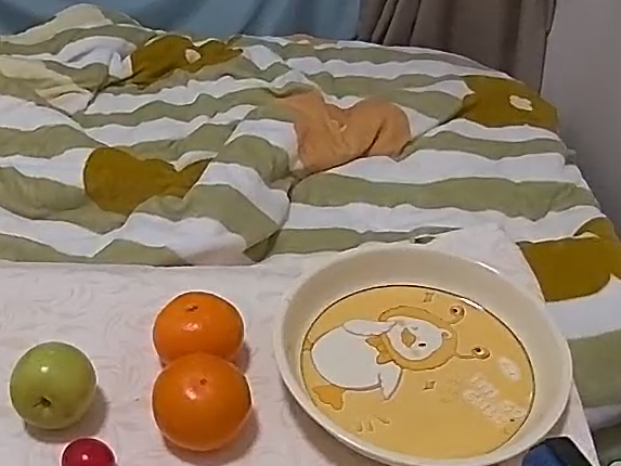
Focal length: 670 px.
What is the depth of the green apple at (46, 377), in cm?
40.9
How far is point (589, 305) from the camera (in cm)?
62.8
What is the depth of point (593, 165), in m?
1.19
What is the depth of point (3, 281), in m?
0.52
